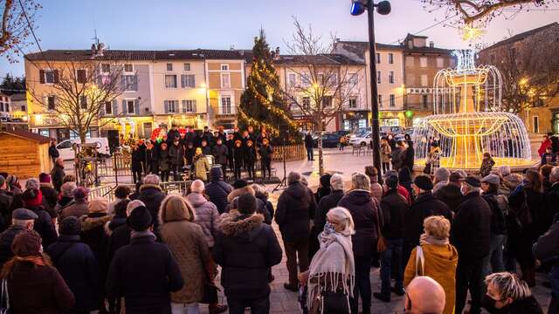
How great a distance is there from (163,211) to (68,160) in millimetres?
32034

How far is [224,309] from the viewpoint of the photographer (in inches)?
228

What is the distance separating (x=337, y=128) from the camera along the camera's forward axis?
55875 mm

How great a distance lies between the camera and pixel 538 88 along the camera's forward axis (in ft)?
115

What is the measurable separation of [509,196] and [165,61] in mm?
49014

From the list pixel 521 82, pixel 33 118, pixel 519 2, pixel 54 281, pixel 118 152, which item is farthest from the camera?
pixel 33 118

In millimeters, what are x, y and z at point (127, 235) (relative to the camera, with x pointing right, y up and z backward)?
(-1594, -831, -4699)

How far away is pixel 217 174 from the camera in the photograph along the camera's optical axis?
740 cm

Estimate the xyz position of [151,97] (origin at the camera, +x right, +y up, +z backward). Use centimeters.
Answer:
(-1462, 683, -5103)

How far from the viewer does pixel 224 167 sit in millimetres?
15688

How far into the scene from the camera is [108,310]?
5746mm

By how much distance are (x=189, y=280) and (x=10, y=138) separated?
787 inches

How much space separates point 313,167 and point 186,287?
17.6 metres

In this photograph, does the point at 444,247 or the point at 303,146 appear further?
the point at 303,146

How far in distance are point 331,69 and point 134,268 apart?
17953 mm

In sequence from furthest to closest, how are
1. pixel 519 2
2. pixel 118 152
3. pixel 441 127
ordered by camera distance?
pixel 118 152 > pixel 441 127 > pixel 519 2

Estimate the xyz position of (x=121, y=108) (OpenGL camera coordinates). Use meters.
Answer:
(-18.00, 5.53, -51.00)

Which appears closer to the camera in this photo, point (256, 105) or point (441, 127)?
point (441, 127)

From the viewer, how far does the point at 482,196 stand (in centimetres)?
552

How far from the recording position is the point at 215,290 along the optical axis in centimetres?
482

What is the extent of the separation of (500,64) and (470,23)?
28019 millimetres

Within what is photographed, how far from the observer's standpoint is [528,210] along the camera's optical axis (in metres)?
6.06

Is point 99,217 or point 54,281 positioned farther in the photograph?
point 99,217
